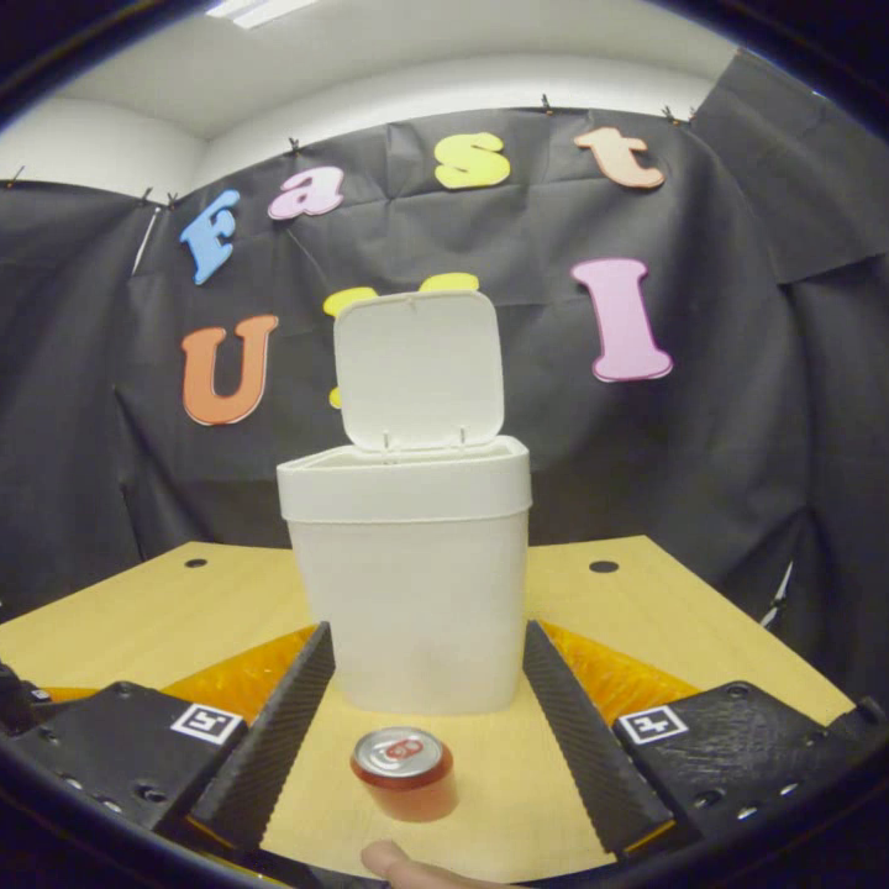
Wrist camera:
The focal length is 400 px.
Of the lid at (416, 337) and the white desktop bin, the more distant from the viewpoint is the lid.
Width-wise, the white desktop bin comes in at 184 mm.
